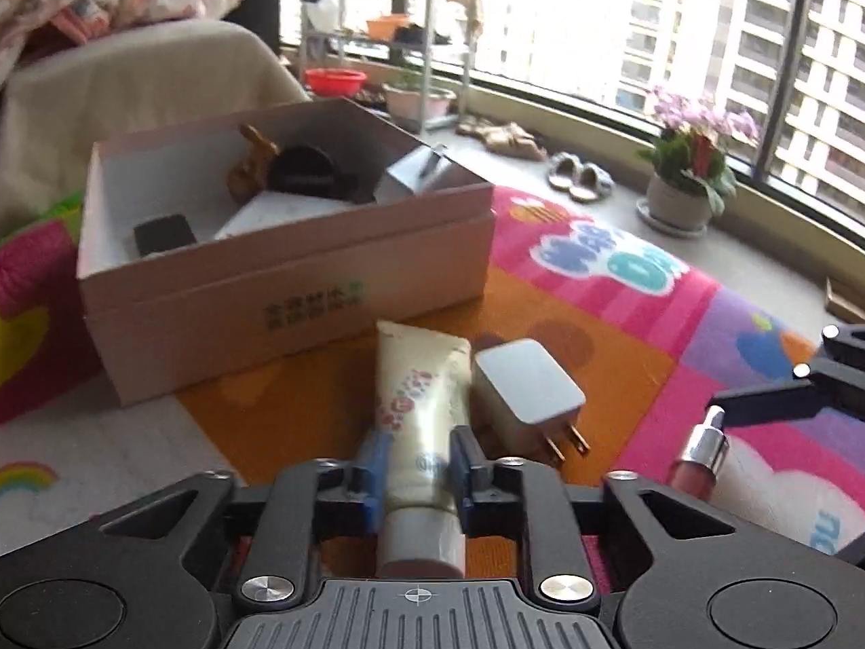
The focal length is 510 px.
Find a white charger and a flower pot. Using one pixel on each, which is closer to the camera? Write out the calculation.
White charger: pixel (533, 402), depth: about 19.9 cm
Flower pot: pixel (687, 212), depth: about 153.3 cm
Depths: 19.9 < 153.3
Closer: white charger
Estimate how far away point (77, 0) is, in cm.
31.0
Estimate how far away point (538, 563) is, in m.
0.06
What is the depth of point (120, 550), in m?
0.06
